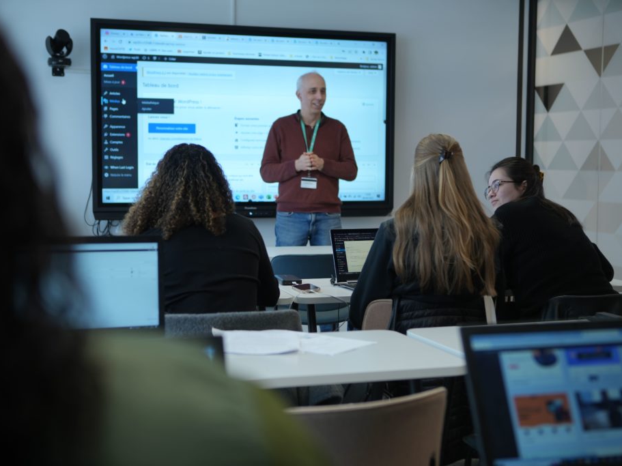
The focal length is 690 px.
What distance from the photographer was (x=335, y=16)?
625cm

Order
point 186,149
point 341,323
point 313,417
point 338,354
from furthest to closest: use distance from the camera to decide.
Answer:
point 341,323, point 186,149, point 338,354, point 313,417

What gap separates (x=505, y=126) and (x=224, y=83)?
285cm

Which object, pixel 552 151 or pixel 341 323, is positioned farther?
pixel 552 151

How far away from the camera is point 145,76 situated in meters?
5.68

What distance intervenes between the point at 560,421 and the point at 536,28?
6387 millimetres

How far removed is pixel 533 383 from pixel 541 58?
6.24 m

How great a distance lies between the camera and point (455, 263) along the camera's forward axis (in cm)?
264

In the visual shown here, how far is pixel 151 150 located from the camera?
5.73m

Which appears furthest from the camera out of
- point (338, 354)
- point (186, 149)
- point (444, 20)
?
point (444, 20)

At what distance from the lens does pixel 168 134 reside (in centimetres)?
577

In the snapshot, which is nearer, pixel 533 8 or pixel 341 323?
pixel 341 323

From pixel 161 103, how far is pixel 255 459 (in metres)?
5.52

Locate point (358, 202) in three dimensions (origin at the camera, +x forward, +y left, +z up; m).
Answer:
(6.27, -0.43, 0.28)

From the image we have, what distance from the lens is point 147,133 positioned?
18.7 feet

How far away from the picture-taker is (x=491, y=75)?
22.3 feet

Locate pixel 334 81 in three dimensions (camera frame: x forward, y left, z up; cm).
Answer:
(614, -21, 134)

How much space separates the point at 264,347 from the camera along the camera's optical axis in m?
2.01

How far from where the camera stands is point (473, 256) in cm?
270

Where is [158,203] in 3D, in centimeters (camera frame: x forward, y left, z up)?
(264, 59, 11)

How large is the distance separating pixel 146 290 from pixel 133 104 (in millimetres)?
3911

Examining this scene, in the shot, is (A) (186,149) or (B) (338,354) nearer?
(B) (338,354)

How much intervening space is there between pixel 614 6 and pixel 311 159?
9.41 feet
